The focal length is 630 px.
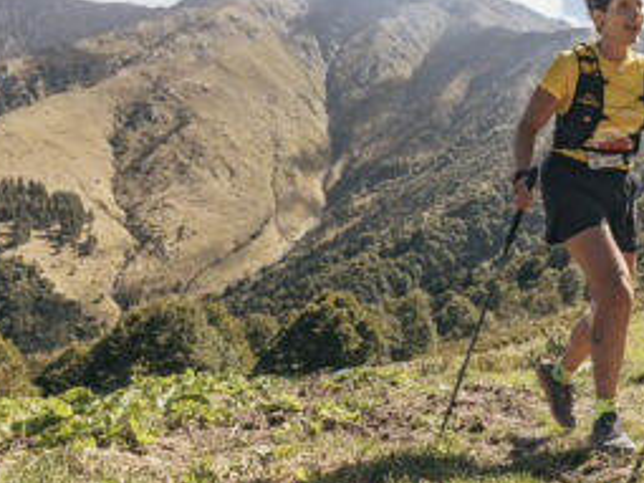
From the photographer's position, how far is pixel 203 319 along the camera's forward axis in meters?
54.2

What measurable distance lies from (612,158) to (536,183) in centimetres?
67

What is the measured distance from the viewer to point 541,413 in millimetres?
6941

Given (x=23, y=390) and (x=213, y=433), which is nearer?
(x=213, y=433)

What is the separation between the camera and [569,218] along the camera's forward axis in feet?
15.4

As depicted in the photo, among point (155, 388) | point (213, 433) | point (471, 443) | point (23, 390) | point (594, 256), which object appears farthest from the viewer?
point (23, 390)

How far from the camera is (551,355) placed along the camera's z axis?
44.7 feet

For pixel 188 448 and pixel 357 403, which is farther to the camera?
pixel 357 403

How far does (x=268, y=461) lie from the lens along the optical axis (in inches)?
195

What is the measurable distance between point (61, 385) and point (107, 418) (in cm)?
7188

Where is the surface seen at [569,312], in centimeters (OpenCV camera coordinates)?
(2718, 786, 6469)

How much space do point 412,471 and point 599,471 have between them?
1.36 metres

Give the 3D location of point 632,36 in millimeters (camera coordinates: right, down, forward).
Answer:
(2644, -1751, 4788)

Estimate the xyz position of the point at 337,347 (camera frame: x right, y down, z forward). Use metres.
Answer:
(1.89, 8.58, 53.30)

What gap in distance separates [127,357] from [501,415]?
54.2 meters

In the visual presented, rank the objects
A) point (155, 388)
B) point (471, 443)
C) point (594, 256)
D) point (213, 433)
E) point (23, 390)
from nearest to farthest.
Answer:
point (594, 256) → point (471, 443) → point (213, 433) → point (155, 388) → point (23, 390)

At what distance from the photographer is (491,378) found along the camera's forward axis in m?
10.2

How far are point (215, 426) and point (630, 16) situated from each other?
18.3 ft

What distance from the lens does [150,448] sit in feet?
19.2

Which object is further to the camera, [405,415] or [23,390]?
[23,390]

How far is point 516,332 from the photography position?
4278 centimetres

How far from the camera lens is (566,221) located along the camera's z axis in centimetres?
470

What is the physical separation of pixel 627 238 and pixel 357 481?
2.92m
